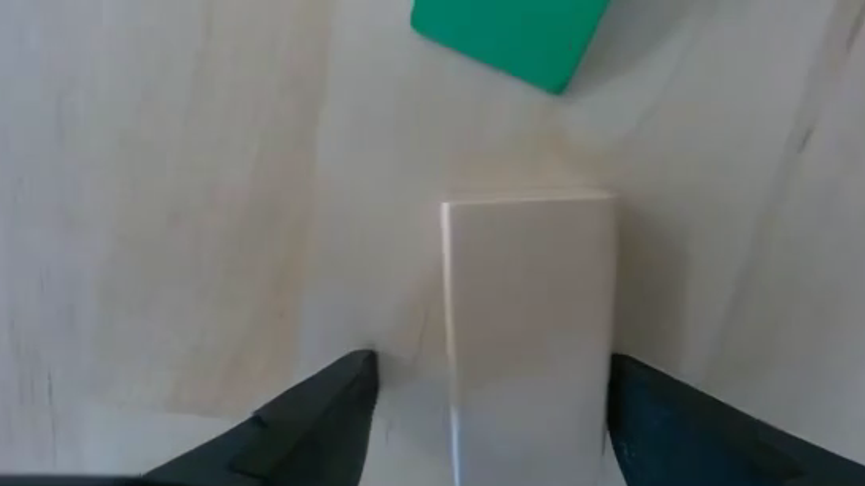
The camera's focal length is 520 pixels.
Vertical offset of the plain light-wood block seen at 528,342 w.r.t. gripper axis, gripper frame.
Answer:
up by 0.5 in
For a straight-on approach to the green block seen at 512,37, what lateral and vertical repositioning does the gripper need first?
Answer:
right by 0.0 in, up by 2.6 in
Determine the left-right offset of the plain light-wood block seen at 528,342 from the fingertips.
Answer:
right by 0.2 in
